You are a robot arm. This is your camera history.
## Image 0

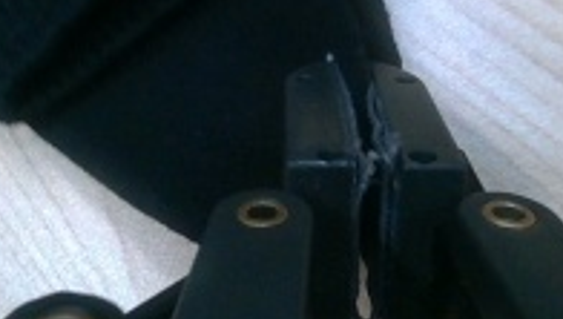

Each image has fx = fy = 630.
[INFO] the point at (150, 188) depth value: 4.2 inches
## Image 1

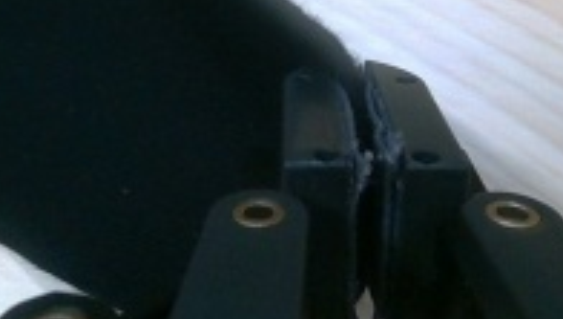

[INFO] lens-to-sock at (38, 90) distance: 6.8 inches
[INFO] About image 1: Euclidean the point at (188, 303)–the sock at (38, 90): 5.1 inches
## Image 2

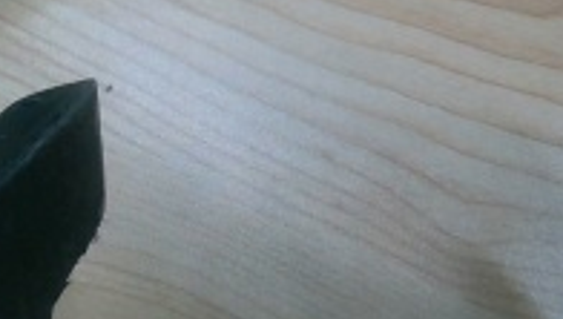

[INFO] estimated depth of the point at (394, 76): 5.7 inches
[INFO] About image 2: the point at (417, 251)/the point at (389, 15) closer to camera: The point at (417, 251)
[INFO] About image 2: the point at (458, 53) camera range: 5.8 inches
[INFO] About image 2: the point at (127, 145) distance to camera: 5.6 inches
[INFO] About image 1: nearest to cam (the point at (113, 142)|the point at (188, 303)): The point at (188, 303)
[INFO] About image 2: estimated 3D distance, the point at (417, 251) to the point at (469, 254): 0.4 inches
